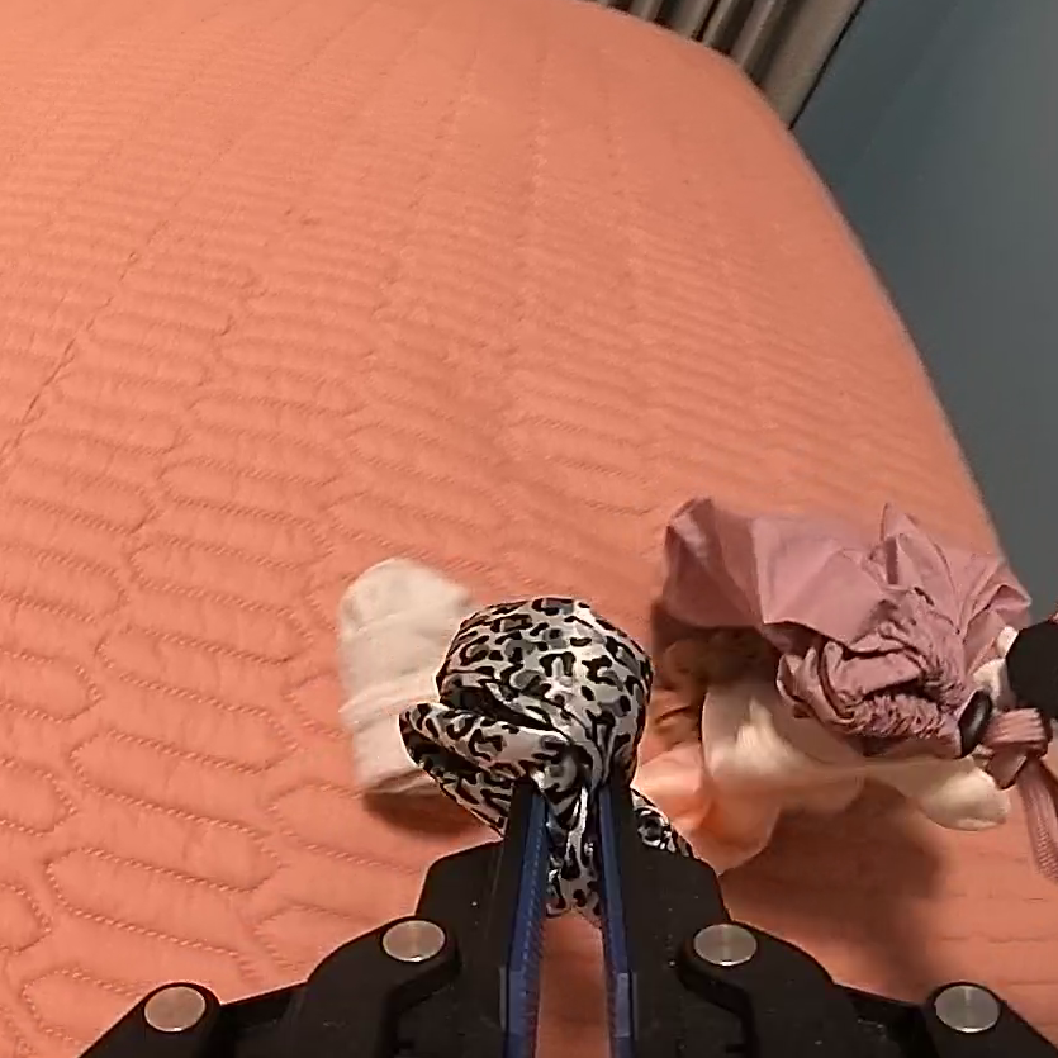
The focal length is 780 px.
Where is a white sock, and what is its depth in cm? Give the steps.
Location: (389, 650)
Opposite edges: (363, 794), (417, 562)
Apparent span = √((417 - 363)² + (794 - 562)²) = 238 px
Real span ≈ 6.6 cm
Depth = focal length × real span / apparent span = 780 × 6.6 / 238 = 21.6 cm
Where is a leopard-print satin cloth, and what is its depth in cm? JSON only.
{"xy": [544, 681], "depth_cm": 12.6}
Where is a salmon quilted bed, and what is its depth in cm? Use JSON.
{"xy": [53, 395], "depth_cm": 24.7}
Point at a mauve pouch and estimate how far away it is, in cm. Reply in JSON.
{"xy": [866, 626], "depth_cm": 16.4}
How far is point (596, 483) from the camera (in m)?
0.317
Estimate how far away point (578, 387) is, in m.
0.348
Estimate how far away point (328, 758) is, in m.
0.215
